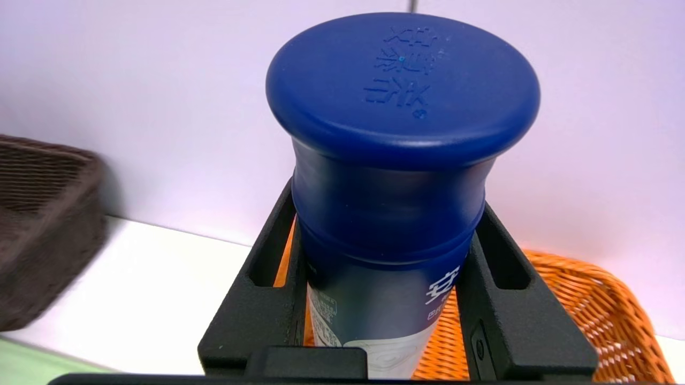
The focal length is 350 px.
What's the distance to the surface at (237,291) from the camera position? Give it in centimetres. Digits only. 7.4
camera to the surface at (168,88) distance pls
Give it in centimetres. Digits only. 30.8
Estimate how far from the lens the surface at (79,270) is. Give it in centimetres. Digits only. 38.5
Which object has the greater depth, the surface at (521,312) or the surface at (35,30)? surface at (35,30)
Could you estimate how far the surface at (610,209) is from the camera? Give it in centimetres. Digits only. 27.7
